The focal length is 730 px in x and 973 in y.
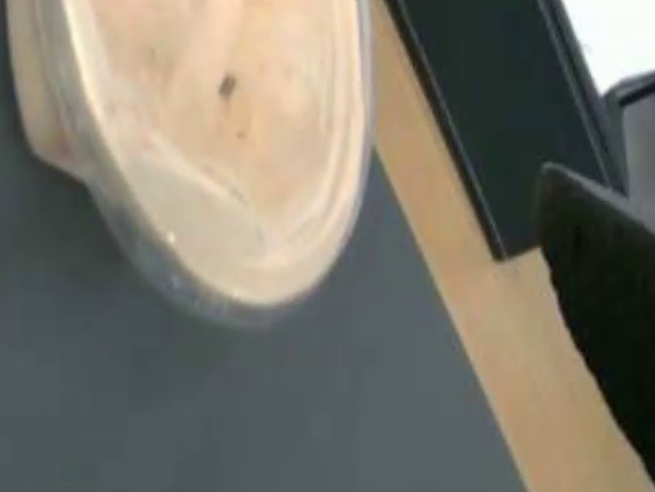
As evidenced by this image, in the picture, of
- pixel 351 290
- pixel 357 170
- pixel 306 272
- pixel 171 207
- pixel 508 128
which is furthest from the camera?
pixel 508 128

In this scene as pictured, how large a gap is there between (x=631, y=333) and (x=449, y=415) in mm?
316

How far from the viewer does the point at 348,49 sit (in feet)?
0.863

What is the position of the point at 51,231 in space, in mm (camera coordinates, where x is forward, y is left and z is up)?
(210, 84, 3)

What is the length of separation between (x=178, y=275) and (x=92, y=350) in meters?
0.066

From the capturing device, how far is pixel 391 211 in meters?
0.423

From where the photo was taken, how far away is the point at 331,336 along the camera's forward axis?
0.337m

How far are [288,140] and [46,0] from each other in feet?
0.351

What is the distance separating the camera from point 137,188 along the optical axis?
155 millimetres

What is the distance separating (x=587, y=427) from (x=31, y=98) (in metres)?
0.555

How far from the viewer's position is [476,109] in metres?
0.518

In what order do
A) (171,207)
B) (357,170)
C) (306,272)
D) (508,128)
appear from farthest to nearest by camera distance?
1. (508,128)
2. (357,170)
3. (306,272)
4. (171,207)

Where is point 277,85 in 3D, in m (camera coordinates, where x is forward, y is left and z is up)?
(0.251, 0.018, 0.042)

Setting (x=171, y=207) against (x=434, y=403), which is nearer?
(x=171, y=207)

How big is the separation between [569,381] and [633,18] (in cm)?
22.0

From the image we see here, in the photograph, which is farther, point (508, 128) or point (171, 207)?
point (508, 128)

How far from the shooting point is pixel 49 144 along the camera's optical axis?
7.52 inches

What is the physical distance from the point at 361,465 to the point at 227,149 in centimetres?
14.5

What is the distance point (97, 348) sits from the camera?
217mm

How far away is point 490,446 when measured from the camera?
0.457 m

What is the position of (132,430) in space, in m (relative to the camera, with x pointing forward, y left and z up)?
(0.223, 0.061, -0.044)

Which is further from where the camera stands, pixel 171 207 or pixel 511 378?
pixel 511 378

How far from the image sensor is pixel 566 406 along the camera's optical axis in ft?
1.978
